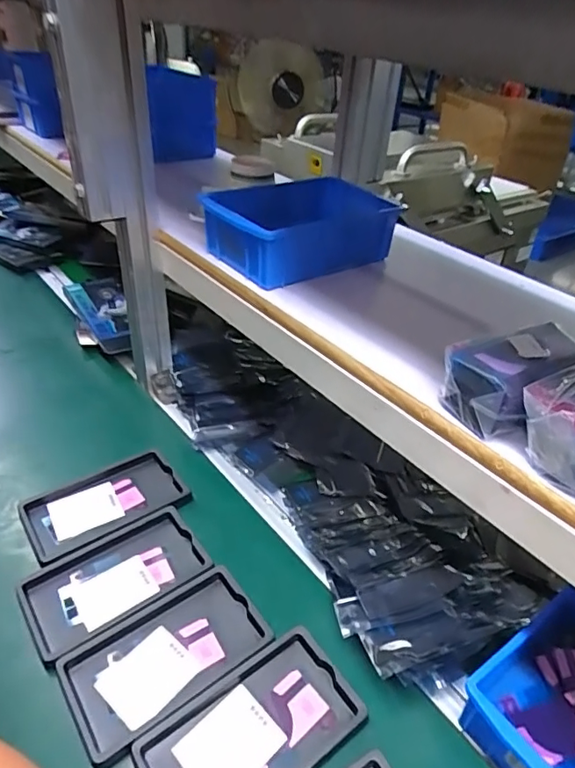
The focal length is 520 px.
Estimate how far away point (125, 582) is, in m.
0.50
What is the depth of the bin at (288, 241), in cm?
58.0
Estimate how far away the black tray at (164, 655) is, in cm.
45.0
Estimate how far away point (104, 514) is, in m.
0.57
